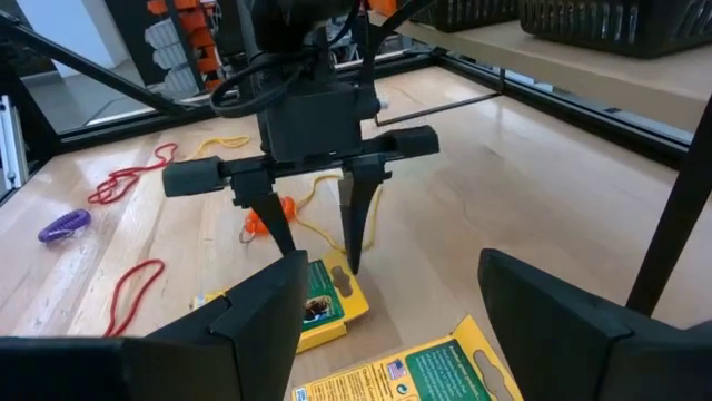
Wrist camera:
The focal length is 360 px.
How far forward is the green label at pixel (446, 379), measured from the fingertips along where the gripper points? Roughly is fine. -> Roughly 2 inches.
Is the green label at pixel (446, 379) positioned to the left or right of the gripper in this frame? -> That's right.
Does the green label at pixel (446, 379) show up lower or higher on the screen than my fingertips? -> The green label at pixel (446, 379) is lower in the camera image.
